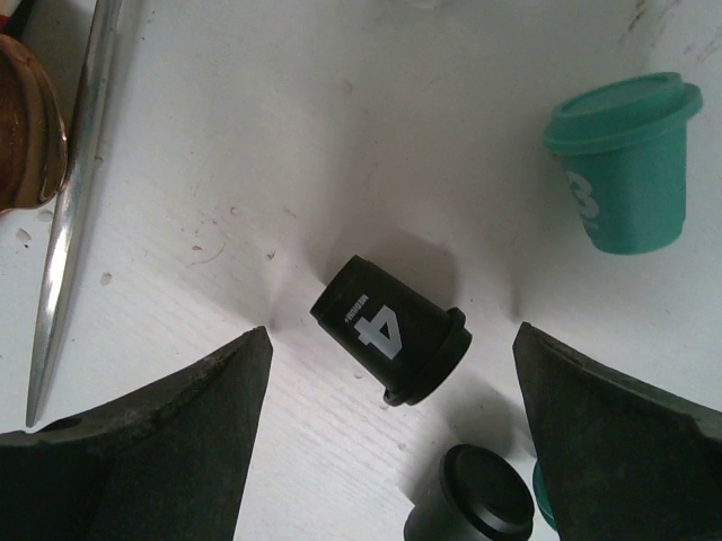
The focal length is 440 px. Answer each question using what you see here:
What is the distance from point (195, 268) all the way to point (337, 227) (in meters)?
0.05

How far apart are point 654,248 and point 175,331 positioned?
158mm

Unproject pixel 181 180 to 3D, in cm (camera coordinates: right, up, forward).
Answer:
(-5.9, 3.0, 14.4)

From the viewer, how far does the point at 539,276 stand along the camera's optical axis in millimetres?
148

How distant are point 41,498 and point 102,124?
12.4 cm

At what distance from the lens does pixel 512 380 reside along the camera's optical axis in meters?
0.16

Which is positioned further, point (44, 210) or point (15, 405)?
point (15, 405)

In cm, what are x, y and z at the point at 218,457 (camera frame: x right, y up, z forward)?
(-3.4, -4.3, 10.3)

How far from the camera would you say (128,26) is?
0.13 meters

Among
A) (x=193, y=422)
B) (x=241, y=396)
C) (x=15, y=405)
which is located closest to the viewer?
(x=193, y=422)

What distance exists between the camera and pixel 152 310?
15.8 centimetres

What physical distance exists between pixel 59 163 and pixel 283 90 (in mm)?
71

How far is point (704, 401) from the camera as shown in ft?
0.52

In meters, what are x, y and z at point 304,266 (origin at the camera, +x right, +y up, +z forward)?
(-0.020, 0.002, 0.151)

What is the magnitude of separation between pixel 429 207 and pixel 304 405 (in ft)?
0.28

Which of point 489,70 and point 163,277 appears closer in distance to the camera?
point 489,70

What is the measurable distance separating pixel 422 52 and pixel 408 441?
135 millimetres

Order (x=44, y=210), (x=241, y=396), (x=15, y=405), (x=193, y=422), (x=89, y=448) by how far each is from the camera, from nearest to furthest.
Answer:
1. (x=89, y=448)
2. (x=193, y=422)
3. (x=241, y=396)
4. (x=44, y=210)
5. (x=15, y=405)

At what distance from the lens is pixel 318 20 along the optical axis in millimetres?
128

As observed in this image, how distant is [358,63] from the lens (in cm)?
13.1

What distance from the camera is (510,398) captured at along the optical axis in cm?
16.2

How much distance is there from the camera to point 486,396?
162 mm
